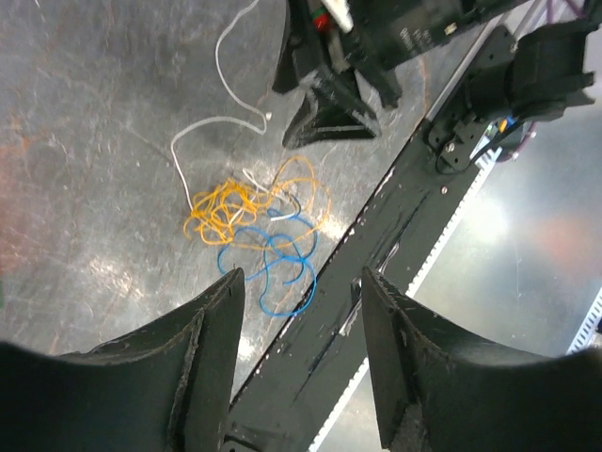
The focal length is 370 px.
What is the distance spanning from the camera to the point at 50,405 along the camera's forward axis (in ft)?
0.134

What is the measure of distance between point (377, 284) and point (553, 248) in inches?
22.80

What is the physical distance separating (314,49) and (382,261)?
0.307 m

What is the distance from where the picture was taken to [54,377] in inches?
1.62

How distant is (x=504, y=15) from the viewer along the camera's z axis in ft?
1.603

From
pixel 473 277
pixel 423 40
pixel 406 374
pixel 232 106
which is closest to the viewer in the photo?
pixel 406 374

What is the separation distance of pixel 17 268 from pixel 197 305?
302 millimetres

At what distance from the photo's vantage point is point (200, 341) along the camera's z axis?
8.5 cm

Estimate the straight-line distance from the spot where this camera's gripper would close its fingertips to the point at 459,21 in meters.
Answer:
0.161

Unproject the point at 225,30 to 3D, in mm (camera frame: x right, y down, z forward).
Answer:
(-80, -191, 357)

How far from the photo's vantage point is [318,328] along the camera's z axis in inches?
16.86

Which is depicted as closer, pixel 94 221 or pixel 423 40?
pixel 423 40

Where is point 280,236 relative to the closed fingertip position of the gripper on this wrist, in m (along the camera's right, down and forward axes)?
(-0.026, -0.009, 0.251)

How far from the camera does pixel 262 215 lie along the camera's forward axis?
1.281 feet

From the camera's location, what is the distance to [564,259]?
0.584 m

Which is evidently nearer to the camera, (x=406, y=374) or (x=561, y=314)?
(x=406, y=374)

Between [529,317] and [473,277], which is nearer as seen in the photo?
[473,277]

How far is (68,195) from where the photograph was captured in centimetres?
32.1

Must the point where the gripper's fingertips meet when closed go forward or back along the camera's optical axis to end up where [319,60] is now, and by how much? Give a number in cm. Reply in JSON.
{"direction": "forward", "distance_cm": 3.6}

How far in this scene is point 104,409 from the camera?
0.051 m

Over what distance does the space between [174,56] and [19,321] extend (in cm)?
27.3

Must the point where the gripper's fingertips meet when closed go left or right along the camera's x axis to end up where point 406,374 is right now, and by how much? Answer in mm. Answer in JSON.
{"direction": "right", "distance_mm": 24}

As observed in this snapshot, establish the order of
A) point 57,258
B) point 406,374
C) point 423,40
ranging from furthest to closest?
point 57,258, point 423,40, point 406,374

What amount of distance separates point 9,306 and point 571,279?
743mm

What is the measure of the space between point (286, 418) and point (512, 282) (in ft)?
1.234

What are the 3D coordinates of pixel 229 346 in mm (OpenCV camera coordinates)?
(-24, 37, 115)

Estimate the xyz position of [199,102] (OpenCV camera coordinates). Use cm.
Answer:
(-10.3, -12.0, 35.5)
